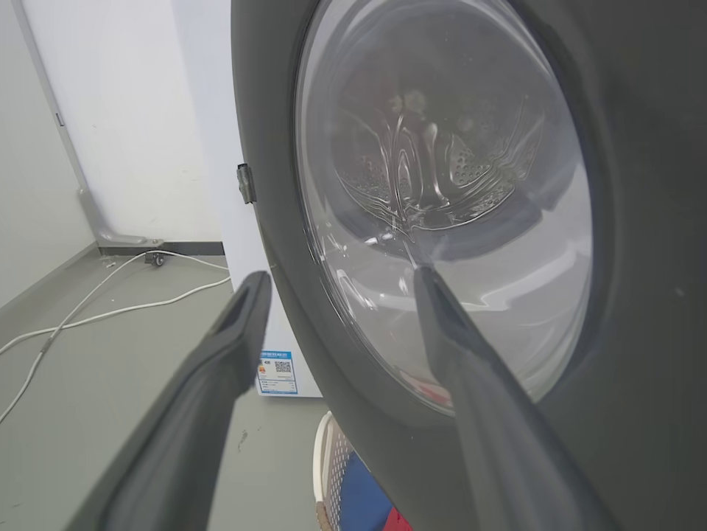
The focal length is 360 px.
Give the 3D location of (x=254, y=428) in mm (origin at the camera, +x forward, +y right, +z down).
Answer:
(662, -182, 297)

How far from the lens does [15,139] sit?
34.71 inches

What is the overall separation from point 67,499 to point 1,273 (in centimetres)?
63.6

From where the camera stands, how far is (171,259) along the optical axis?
1.21m

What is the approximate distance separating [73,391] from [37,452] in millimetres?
140

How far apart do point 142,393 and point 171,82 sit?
77.4cm

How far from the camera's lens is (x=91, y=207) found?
112.5 centimetres

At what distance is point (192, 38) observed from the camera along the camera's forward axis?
0.38 metres

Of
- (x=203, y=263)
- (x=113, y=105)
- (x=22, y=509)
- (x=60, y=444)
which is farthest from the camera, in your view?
(x=203, y=263)

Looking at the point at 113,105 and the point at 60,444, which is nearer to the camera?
the point at 60,444

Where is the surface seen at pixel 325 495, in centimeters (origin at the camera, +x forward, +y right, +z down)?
(41.3, -3.3, 26.2)

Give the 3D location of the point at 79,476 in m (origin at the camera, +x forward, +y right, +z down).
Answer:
(0.595, -0.460, 0.355)

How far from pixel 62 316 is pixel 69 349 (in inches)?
6.38

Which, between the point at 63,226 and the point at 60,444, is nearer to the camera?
the point at 60,444

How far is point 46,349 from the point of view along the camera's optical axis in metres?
0.86

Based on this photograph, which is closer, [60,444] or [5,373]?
[60,444]

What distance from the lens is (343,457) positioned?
20.90 inches

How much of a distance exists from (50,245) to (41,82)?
450mm

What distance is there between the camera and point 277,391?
0.67 metres

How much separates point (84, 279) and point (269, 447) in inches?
35.54

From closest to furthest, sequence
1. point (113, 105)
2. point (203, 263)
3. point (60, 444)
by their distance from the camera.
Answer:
point (60, 444) < point (113, 105) < point (203, 263)

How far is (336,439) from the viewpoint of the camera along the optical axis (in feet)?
1.69

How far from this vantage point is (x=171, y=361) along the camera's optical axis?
0.82 meters
